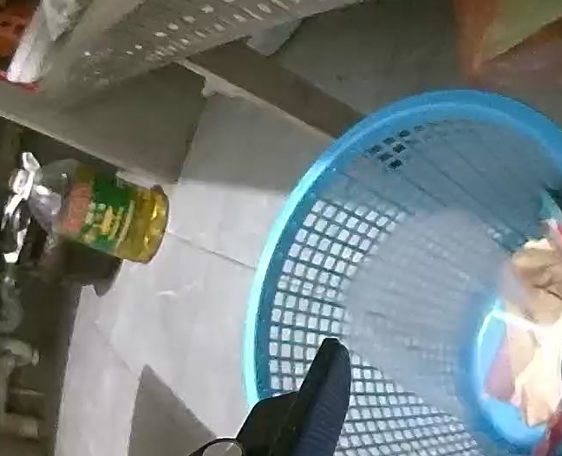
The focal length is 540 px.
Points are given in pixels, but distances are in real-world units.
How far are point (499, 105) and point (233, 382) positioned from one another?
0.624 metres

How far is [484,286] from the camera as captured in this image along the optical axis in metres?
0.407

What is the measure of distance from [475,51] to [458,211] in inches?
5.54

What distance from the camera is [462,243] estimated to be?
39.7 centimetres

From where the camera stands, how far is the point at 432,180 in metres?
0.367

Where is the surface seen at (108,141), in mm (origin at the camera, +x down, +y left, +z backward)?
(-162, 348, -1016)

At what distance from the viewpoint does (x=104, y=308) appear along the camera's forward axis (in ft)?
4.421

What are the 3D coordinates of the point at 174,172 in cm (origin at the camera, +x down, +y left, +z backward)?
(-11.0, 22.5, -110.0)

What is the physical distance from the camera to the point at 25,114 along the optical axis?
924mm

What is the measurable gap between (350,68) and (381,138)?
41.4 cm

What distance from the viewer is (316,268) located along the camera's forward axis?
375 millimetres

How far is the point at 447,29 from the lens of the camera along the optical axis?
0.585 metres

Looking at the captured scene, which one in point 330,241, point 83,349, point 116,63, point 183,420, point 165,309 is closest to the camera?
point 330,241

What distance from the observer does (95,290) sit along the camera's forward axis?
1.441 m

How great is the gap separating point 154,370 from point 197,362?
0.603 feet

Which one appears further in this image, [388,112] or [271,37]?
[271,37]

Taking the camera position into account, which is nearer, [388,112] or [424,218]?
[388,112]

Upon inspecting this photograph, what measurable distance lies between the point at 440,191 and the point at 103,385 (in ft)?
3.674

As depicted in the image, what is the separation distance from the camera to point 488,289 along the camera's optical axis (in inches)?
16.05

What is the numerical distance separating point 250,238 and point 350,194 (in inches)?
18.61

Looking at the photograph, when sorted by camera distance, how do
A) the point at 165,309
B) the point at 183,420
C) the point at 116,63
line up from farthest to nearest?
1. the point at 165,309
2. the point at 183,420
3. the point at 116,63

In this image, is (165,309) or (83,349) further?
(83,349)

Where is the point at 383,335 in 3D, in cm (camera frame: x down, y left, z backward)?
(7.9, -7.4, -38.5)
